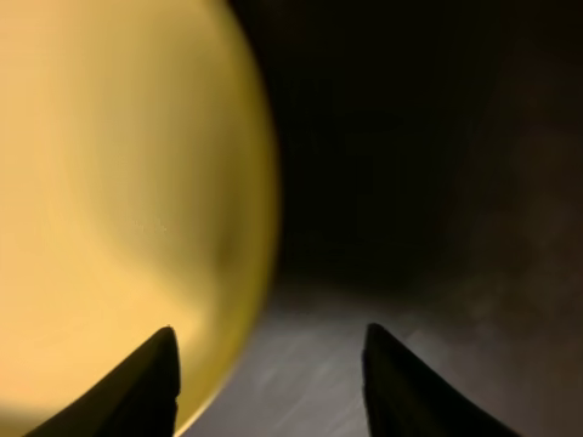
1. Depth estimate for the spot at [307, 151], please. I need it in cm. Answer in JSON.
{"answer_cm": 11.2}
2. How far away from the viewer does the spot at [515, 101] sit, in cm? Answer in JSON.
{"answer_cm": 10.6}
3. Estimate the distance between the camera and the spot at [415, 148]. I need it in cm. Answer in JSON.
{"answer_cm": 10.9}
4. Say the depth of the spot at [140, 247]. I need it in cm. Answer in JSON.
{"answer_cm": 11.9}
